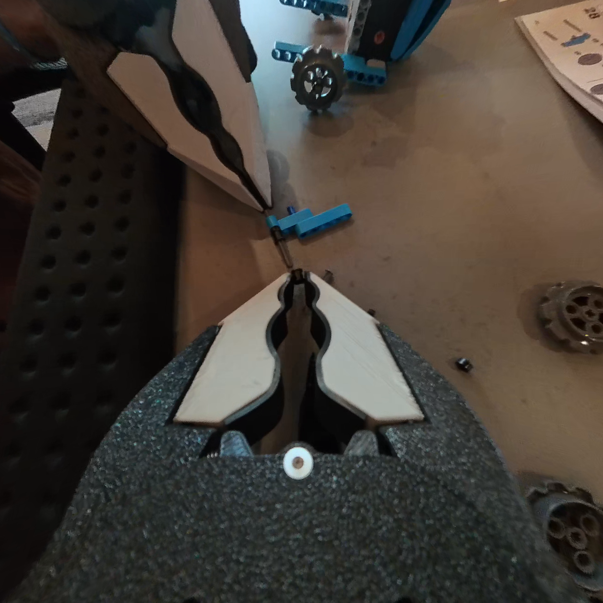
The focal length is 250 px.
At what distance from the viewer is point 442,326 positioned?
149 mm

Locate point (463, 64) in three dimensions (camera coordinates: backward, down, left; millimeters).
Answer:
(-202, -189, -130)

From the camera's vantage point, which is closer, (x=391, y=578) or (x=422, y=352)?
(x=391, y=578)

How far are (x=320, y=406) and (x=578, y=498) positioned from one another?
134 mm

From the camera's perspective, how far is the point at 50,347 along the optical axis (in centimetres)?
14.7

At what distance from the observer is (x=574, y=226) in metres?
0.157

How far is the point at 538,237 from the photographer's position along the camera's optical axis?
157mm

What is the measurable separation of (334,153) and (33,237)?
217 mm

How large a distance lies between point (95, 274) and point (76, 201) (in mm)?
60

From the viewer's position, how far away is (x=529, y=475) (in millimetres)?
124

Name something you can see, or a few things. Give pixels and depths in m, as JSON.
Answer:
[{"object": "blue beams", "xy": [313, 223], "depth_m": 0.168}]

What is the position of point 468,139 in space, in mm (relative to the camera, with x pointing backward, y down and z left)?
(-183, -117, -120)

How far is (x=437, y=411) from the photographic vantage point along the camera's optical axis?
65 millimetres

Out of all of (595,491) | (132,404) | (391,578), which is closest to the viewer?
(391,578)

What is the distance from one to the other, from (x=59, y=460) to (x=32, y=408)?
0.033m

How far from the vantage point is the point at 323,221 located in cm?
16.8

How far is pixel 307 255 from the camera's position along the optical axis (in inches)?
6.71

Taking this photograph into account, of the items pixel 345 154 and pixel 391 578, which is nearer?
pixel 391 578
